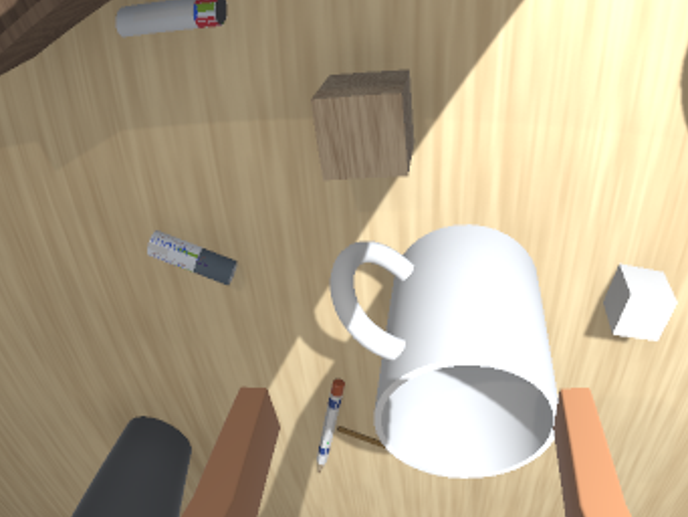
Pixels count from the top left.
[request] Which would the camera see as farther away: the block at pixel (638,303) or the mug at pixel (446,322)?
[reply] block
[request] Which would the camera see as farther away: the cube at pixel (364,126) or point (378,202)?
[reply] point (378,202)
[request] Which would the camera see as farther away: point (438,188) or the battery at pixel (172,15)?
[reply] point (438,188)
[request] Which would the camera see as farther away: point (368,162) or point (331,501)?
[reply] point (331,501)
